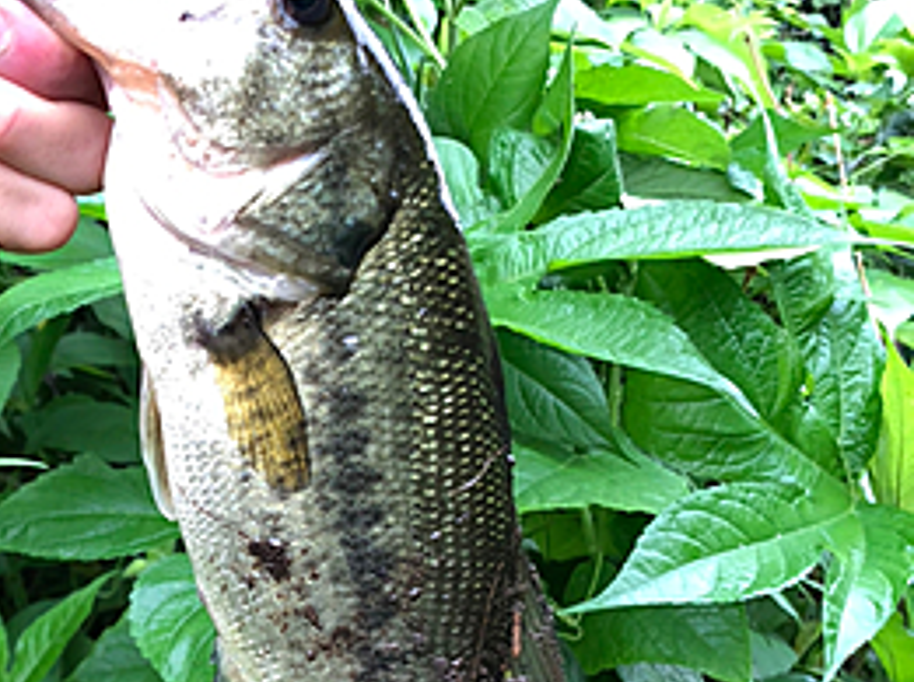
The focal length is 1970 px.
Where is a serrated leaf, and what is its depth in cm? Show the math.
Position in the image: (649, 239)
Opposite edges: (478, 253), (845, 236)
Size in the image = √((845 - 478)² + (253 - 236)²) = 367 px
Physical size ≈ 10.5 cm
Distance from the camera = focal length · physical size / size in the image = 1970 · 10.5 / 367 = 56.4 cm
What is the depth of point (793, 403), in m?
0.590
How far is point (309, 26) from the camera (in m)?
0.508
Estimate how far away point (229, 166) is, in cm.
51.9
